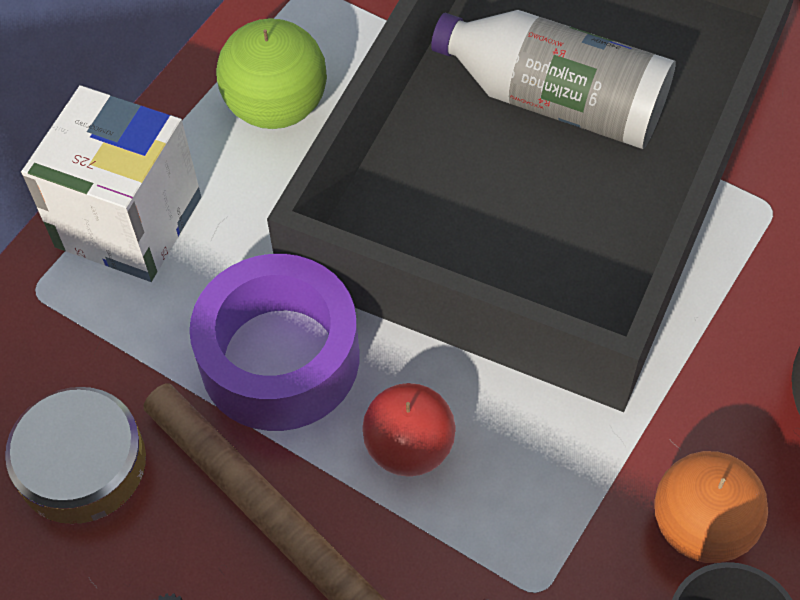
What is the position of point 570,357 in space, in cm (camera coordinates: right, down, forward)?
(11.0, 3.7, 88.4)

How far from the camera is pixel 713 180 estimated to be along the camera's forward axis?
916mm

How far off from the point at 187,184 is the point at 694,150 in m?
0.374

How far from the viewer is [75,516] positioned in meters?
0.867

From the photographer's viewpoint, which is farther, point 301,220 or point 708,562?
point 301,220

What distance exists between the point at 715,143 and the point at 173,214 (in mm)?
380

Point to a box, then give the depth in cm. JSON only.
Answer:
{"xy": [114, 182], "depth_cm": 90.1}

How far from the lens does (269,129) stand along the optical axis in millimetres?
1040

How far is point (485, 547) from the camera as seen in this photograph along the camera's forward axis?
0.868m

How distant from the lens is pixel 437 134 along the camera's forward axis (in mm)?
1030

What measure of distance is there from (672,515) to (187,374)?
33.7 centimetres

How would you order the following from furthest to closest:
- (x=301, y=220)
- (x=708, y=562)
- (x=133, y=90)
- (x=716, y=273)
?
(x=133, y=90), (x=716, y=273), (x=301, y=220), (x=708, y=562)

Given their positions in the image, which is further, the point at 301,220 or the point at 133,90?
the point at 133,90

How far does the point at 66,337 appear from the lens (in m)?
0.953

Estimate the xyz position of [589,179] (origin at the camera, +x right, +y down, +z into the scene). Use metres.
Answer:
(0.139, -0.089, 1.006)

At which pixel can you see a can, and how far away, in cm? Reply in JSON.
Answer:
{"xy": [76, 455], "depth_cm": 86.9}

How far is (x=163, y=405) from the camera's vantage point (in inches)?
35.29

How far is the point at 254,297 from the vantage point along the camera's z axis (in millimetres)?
936
